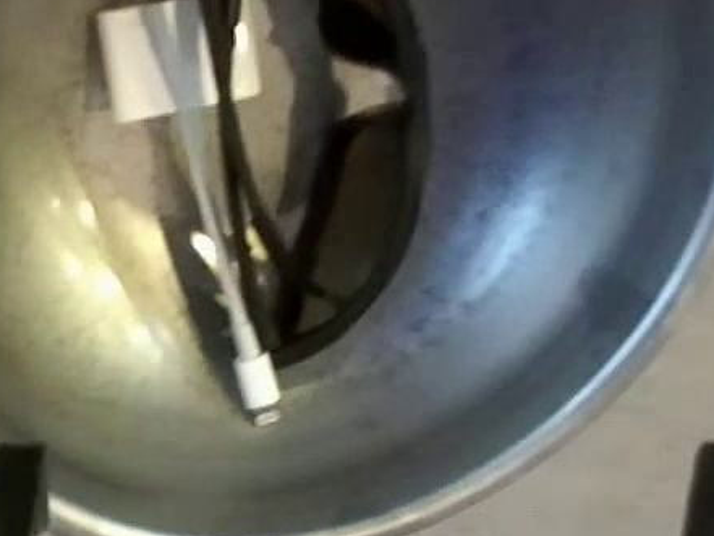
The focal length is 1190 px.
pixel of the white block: (143, 72)
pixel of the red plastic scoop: no red plastic scoop in this image
